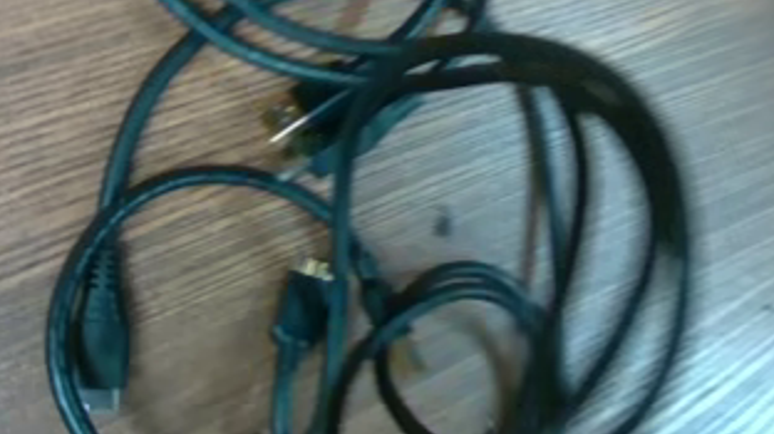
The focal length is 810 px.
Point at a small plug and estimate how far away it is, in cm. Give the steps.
Location: (102, 313)
Opposite edges: (104, 246), (104, 410)
Size in the image = 410 − 246 = 164 px
Real size ≈ 4.5 cm
Depth = focal length × real size ÷ size in the image = 810 × 4.5 ÷ 164 = 22.2 cm
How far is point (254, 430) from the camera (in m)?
0.245
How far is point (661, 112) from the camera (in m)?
0.327
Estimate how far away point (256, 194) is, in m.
0.243
